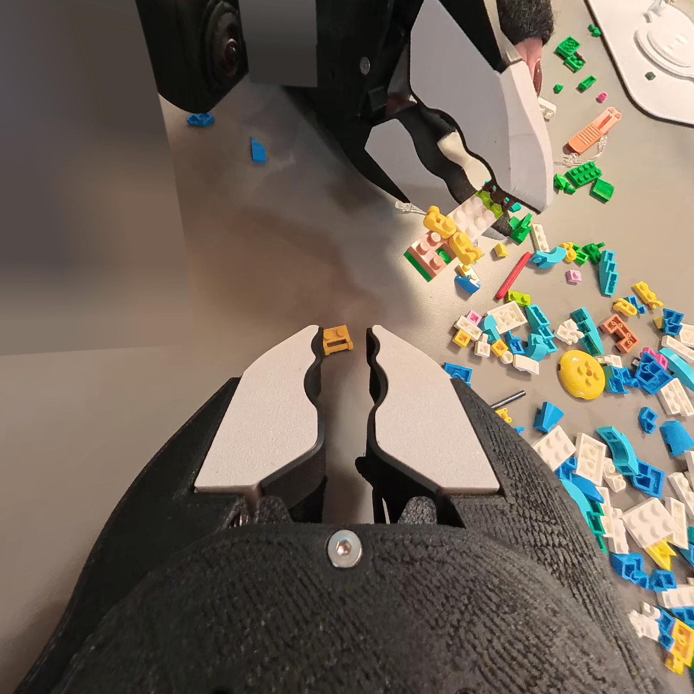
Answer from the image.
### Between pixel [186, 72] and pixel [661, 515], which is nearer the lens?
pixel [186, 72]

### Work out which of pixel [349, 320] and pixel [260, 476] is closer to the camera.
pixel [260, 476]

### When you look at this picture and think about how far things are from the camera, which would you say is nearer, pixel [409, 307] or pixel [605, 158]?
pixel [409, 307]

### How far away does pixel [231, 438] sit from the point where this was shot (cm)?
7.2

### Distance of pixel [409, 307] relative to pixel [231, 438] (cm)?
13.5

